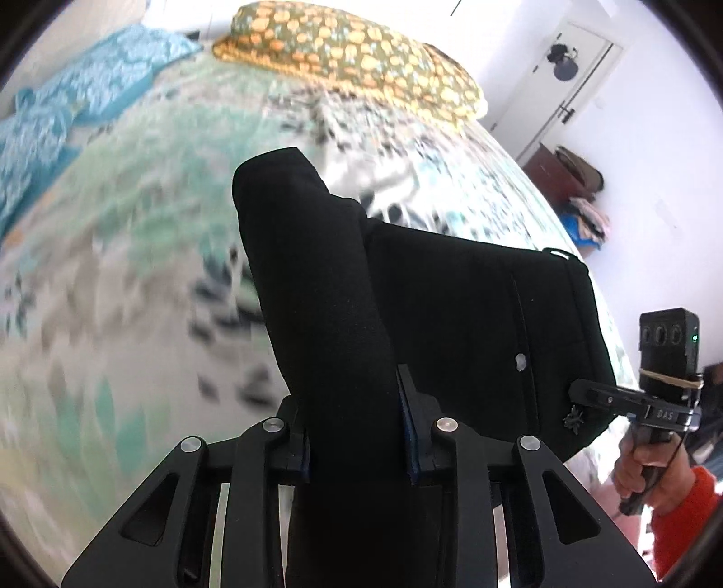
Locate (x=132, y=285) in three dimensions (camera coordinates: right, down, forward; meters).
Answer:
(-0.249, -0.016, 0.234)

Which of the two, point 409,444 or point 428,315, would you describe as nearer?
point 409,444

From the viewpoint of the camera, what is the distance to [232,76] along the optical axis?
1.940 ft

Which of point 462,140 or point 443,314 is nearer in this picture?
point 443,314

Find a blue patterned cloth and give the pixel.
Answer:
[68,104]

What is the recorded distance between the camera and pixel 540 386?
20.3 cm

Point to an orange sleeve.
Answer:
[678,511]

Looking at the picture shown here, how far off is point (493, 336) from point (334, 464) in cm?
19.7

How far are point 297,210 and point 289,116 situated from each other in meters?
0.591

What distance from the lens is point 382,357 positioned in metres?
0.096

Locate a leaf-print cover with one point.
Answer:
(113, 294)

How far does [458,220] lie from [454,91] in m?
0.613

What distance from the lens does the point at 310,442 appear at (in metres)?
0.078

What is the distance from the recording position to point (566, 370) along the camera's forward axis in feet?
0.672

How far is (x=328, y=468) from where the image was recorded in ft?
0.246

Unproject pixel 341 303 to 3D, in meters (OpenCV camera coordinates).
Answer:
(-0.006, 0.001, 0.099)

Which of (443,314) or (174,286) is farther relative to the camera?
(174,286)

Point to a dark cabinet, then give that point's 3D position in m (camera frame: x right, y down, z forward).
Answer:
(561, 181), at (1.439, -0.835, 1.455)

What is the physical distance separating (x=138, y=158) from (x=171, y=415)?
0.416 m

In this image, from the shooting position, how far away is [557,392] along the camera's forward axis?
0.654ft

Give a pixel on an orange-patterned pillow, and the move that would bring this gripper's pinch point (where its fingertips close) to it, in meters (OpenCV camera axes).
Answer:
[353, 59], offset (-0.014, -0.784, 0.501)

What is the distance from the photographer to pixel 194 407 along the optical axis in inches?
8.01
